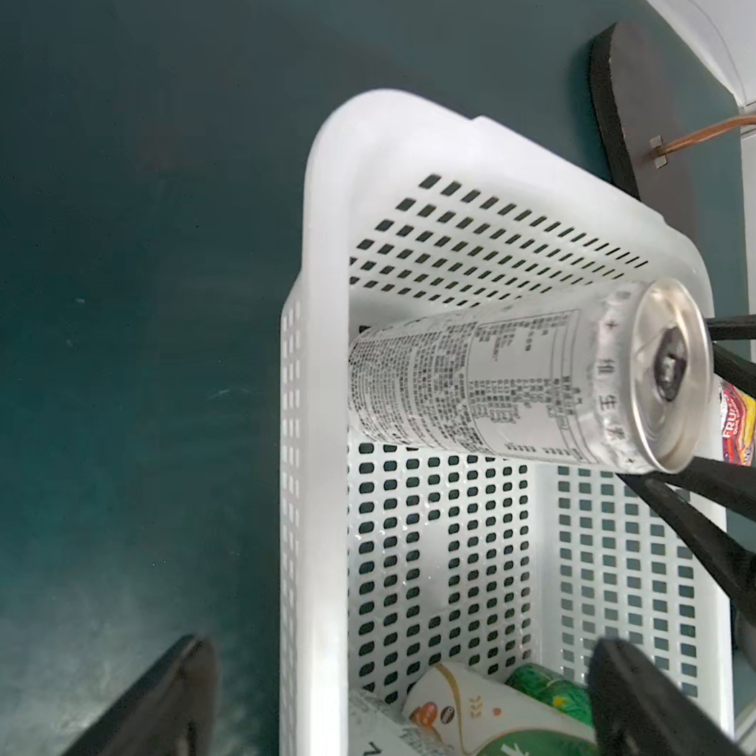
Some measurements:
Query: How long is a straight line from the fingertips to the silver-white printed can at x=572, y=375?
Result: 8.4 cm
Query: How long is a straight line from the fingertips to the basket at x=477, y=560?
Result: 20.5 cm
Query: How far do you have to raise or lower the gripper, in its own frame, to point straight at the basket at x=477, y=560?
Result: 12.7 cm down
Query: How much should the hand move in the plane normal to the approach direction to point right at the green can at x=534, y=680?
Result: 7.5 cm to the right; 17.9 cm down
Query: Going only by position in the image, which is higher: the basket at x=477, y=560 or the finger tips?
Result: the basket at x=477, y=560
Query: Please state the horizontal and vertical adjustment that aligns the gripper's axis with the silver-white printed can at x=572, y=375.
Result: 4.7 cm to the right; 3.1 cm up
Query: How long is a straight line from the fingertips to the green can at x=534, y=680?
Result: 22.8 cm
